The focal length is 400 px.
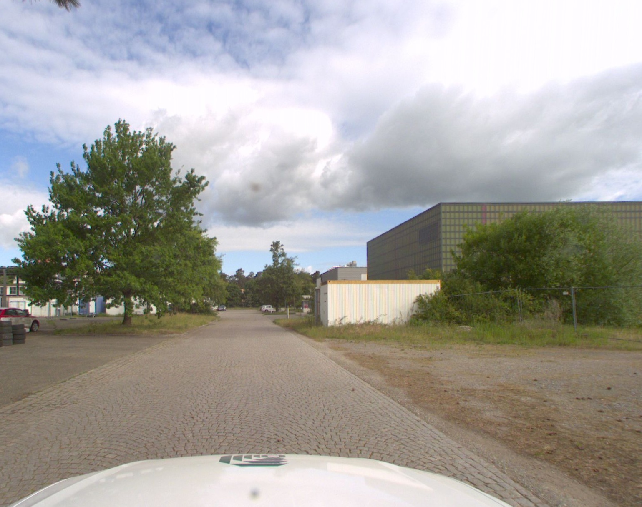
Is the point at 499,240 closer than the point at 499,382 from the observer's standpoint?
No

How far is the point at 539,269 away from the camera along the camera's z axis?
2263 cm

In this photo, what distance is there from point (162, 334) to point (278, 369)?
518 inches

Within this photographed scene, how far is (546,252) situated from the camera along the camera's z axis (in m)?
22.8

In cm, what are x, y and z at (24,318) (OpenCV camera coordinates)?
(-1694, 353, 2024)

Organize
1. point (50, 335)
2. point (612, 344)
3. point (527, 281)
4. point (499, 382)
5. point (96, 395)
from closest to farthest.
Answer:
point (96, 395) → point (499, 382) → point (612, 344) → point (50, 335) → point (527, 281)

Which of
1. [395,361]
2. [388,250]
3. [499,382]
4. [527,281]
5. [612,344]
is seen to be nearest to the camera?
[499,382]

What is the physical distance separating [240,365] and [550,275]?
18.3 meters

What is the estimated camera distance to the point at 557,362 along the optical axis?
11.2 metres

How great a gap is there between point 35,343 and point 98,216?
10026 millimetres

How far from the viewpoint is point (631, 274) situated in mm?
23423

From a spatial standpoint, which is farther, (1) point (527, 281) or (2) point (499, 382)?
(1) point (527, 281)

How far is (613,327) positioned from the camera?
20.3 m

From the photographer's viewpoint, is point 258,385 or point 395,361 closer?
point 258,385

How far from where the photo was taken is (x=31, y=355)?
36.5 ft

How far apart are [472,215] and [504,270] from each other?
15619 millimetres

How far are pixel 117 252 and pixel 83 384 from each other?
44.5ft

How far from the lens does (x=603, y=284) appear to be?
79.9 feet

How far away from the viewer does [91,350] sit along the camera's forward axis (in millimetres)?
12929

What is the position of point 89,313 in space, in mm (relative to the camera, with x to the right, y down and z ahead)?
(-32056, 7938, 50762)

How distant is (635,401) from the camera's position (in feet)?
22.8

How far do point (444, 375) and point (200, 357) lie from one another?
681 centimetres

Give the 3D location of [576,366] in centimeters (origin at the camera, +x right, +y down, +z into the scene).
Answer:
(577, 266, 1040)
